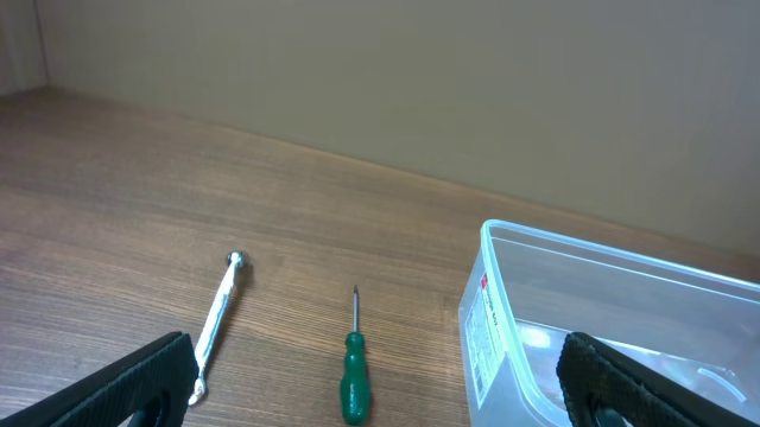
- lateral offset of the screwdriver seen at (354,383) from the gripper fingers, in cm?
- left: 1.8 cm
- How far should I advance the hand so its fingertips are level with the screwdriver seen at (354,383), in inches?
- 4.5 in
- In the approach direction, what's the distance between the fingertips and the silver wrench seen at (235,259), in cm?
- 21.2 cm
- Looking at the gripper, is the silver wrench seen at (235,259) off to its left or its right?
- left
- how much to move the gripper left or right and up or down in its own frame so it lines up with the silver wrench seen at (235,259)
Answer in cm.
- left: 12.7 cm, down: 11.0 cm
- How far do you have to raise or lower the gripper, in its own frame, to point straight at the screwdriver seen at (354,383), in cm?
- down: 14.7 cm
